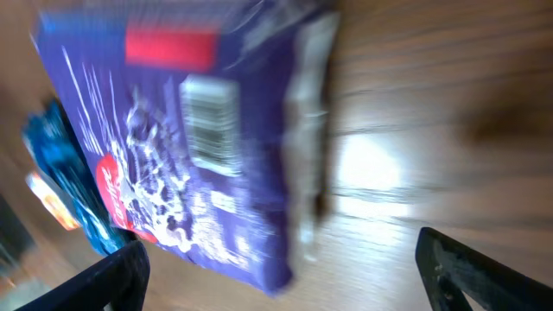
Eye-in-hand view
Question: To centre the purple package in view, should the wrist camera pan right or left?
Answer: Left

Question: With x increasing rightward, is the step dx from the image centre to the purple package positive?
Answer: No

